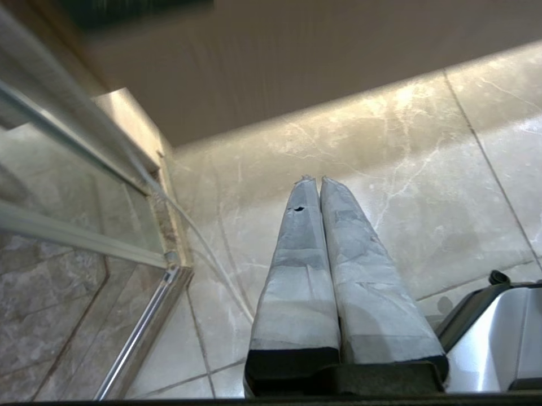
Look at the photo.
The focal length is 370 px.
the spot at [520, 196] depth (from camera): 59.8 cm.
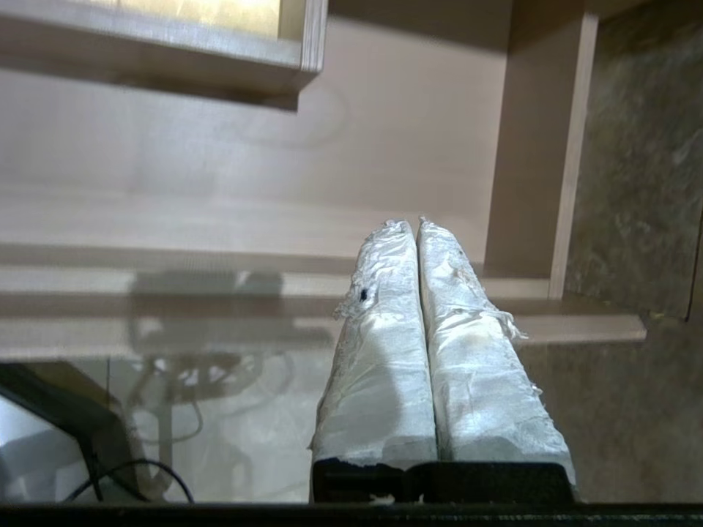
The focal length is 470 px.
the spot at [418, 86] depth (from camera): 50.0 cm.
